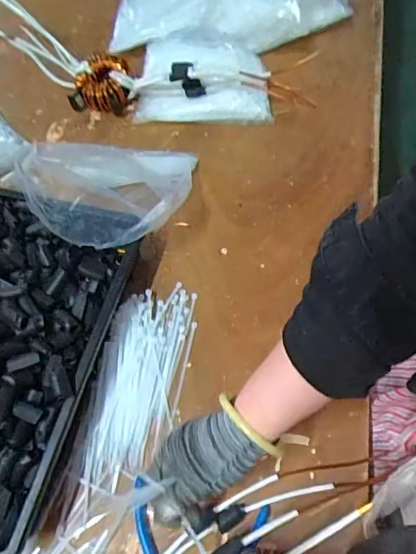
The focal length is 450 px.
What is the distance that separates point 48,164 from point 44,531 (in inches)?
16.15

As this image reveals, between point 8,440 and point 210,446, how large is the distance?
0.198 m

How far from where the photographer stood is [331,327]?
0.320m

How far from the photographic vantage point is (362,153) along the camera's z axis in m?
0.669

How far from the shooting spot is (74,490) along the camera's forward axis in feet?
1.502

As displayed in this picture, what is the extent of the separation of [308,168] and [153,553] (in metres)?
0.504

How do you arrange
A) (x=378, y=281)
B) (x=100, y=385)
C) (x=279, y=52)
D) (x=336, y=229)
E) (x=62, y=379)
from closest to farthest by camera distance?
(x=378, y=281) < (x=336, y=229) < (x=62, y=379) < (x=100, y=385) < (x=279, y=52)

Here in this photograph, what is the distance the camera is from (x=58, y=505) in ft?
1.482

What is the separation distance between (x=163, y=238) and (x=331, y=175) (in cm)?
25.5

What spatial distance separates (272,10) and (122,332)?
1.756 feet

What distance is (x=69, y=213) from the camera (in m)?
0.521

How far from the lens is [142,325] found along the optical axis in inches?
20.48

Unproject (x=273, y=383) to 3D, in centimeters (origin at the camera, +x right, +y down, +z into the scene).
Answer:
(5.2, 8.5, 35.5)

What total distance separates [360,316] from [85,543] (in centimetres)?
35.0

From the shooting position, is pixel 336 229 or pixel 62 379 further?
pixel 62 379

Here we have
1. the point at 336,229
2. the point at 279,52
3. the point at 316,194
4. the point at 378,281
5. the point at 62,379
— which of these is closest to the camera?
the point at 378,281

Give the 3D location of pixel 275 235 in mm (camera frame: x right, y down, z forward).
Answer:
(89, -54, 589)

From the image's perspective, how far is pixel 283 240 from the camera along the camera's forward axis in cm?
58.7

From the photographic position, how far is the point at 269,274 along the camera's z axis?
1.855ft

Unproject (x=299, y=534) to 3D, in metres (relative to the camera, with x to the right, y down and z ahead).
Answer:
(0.089, 0.252, 0.436)

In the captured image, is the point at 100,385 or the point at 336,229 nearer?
the point at 336,229

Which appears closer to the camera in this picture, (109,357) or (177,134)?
(109,357)

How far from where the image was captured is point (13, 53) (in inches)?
28.80
